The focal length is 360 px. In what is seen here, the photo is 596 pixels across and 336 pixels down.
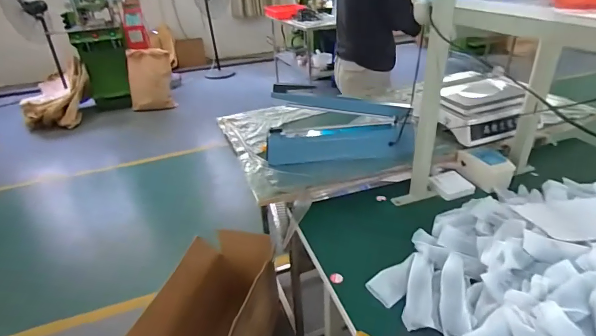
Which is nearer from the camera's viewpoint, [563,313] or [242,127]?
[563,313]

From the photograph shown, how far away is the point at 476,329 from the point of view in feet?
1.869

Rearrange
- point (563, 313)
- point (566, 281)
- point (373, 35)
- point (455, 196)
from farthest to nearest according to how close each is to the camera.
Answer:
1. point (373, 35)
2. point (455, 196)
3. point (566, 281)
4. point (563, 313)

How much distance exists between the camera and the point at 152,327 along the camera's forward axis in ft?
3.715

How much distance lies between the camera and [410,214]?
36.64 inches

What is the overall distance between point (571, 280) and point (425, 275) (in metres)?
0.220

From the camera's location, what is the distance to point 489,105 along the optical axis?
98.7cm

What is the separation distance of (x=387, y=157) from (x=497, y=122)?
31.9cm

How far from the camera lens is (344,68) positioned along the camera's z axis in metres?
1.729

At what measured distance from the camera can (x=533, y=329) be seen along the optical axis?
523 millimetres

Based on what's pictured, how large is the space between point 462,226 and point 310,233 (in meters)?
0.343

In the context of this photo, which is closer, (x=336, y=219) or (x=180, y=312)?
(x=336, y=219)

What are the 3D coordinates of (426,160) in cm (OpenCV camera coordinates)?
(31.8, -1.8, 89.4)

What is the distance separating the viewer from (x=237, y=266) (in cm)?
178.7

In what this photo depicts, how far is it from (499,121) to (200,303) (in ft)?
3.585

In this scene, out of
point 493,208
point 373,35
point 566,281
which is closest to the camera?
point 566,281

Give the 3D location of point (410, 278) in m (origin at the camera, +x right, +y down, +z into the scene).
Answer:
(0.211, 0.208, 0.681)

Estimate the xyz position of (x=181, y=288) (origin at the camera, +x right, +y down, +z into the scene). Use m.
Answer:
(-0.401, 0.413, 1.245)

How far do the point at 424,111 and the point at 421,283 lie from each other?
376 mm

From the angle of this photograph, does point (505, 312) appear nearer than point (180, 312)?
Yes

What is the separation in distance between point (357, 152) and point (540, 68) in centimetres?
49.1

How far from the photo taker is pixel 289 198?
2.936 feet

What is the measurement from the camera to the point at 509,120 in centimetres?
101.6
